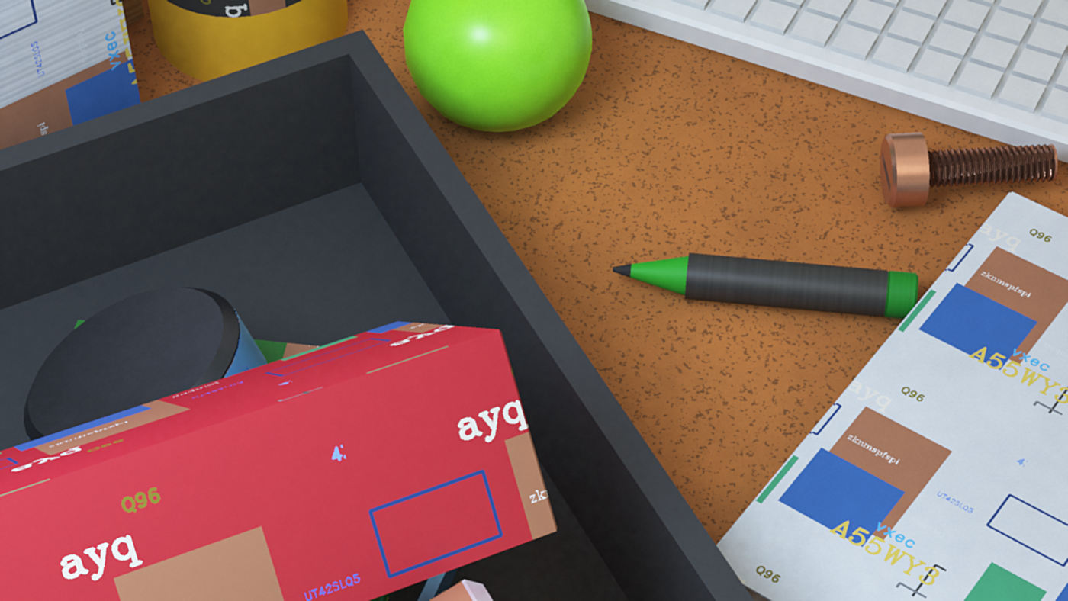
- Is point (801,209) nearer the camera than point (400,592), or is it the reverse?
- Point (400,592).
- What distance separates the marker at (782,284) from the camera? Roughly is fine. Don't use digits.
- Thirty-five inches.
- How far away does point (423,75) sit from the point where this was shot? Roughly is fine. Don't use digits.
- Thirty-seven inches.
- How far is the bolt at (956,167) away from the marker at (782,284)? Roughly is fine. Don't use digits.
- Four inches.
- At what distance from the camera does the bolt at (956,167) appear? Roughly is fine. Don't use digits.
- Thirty-seven inches.
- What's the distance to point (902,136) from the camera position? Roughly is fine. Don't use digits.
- Thirty-seven inches.
